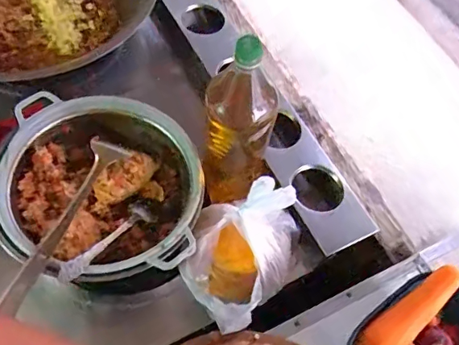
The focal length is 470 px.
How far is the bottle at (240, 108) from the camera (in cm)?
61.9
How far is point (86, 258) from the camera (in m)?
0.61
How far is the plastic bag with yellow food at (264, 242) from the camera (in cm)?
64.0
